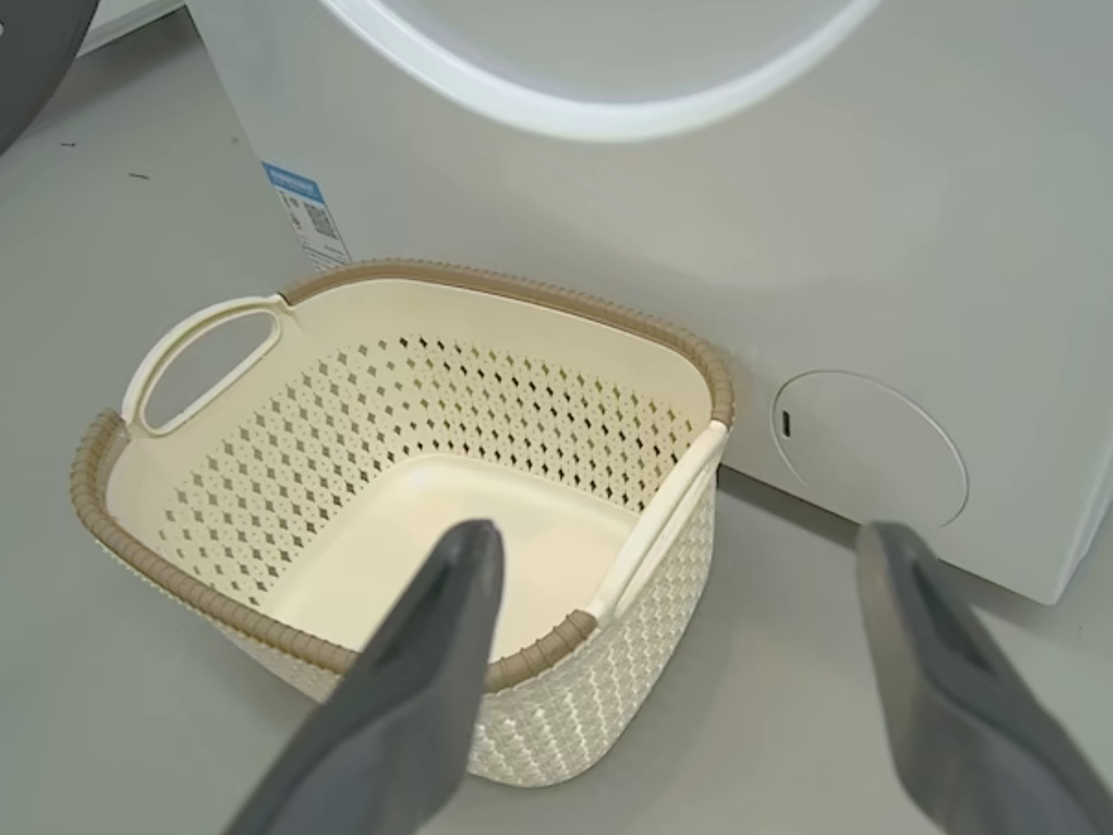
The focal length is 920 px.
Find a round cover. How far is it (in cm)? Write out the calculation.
Location: (868, 450)
Endpoints: (773, 405), (966, 502)
Apparent size = √((966 − 773)² + (502 − 405)²) = 216 px
Actual size ≈ 11.0 cm
Distance from the camera = focal length × actual size ÷ apparent size = 920 × 11.0 ÷ 216 = 46.9 cm
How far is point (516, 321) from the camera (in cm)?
50.7
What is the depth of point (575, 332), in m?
0.496
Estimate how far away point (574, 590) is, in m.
0.537
